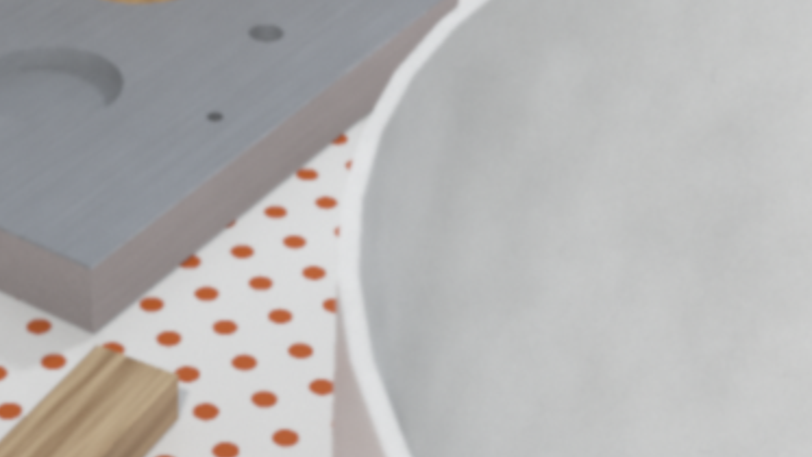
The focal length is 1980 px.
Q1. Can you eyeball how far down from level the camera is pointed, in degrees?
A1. 35 degrees

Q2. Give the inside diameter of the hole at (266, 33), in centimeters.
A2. 1 cm

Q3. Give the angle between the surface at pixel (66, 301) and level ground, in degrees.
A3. 90 degrees

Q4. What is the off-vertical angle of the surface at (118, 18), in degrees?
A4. 90 degrees

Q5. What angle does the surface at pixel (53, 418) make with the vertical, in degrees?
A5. 90 degrees

